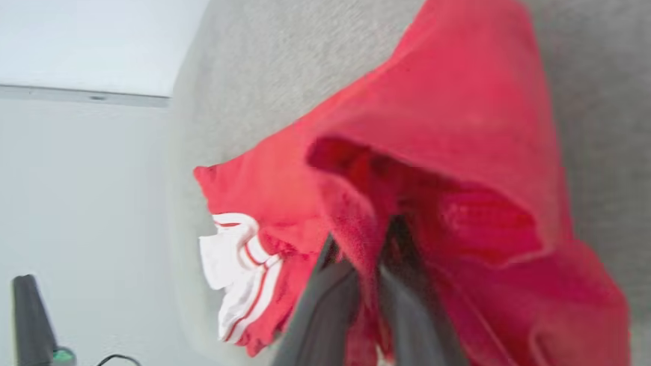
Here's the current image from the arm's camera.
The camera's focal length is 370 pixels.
Given pixel (102,235) and pixel (310,46), the farther one from the lens is pixel (102,235).
Between pixel (227,144) and pixel (47,160), the nearer to the camera turns out to be pixel (227,144).
Between pixel (69,307) and pixel (140,7), the object deeper in the scene is pixel (69,307).
Along the camera's viewing axis, pixel (27,296) is 34.8 cm out.
The direct distance between pixel (140,7) and pixel (69,307) works out to 69.5 cm.
